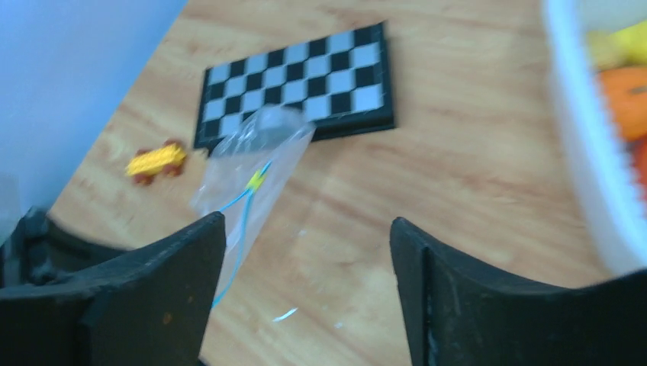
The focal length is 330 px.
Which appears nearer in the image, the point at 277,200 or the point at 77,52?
the point at 277,200

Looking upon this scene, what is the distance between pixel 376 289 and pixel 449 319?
0.328 metres

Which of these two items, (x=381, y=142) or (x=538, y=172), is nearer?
(x=538, y=172)

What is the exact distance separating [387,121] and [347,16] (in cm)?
22.7

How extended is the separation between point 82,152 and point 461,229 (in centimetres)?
75.3

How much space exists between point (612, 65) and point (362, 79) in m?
0.271

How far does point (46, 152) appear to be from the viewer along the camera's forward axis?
644mm

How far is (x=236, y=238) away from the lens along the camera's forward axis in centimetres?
45.0

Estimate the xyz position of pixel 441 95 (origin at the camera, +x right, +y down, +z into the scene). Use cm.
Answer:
(16.5, -11.6, 44.4)

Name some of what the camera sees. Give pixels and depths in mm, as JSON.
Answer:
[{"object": "bag", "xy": [252, 160], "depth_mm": 468}]

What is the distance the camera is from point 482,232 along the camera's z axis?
0.372 m

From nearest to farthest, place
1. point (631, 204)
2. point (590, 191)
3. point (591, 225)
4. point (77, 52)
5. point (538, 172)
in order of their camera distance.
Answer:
point (631, 204) → point (590, 191) → point (591, 225) → point (538, 172) → point (77, 52)

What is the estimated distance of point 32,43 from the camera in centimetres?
57.2

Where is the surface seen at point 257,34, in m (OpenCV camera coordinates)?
(-0.117, -0.273, 0.608)

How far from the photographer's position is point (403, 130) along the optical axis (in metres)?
0.447

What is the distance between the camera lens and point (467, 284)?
0.234 ft

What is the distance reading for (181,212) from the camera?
53.3cm

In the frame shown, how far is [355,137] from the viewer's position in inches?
18.41
